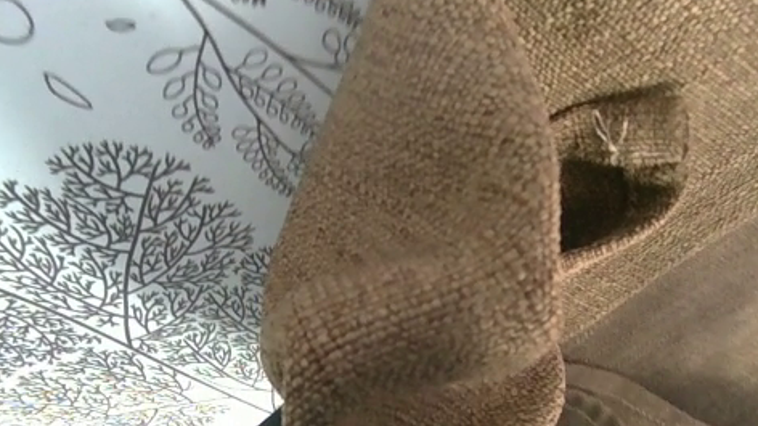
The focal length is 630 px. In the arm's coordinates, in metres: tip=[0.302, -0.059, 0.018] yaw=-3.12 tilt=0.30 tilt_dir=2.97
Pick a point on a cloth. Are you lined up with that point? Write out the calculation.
Cloth: at (601, 155)
Spot straight below the gripper: (359, 357)
Offset right in the picture ≈ 0.041 m
Offset up in the picture ≈ 0.060 m
Picture right, in the arm's axes = (cos(yaw), sin(yaw)) = (cos(-3.12), sin(-3.12)) = (-1.000, -0.022)
Picture up, in the arm's axes = (-sin(yaw), cos(yaw)) = (0.022, -1.000)
Move = offset right × picture right + offset up × picture up = 0.041 × (-1.000, -0.022) + 0.060 × (0.022, -1.000) = (-0.040, -0.061) m
Target = tip + move = (0.302, -0.059) + (-0.040, -0.061) = (0.262, -0.120) m
Length of the move = √((-0.040)² + (-0.061)²) = 0.073 m
Lined up (within 0.02 m)? 0.073 ≥ 0.02, so no
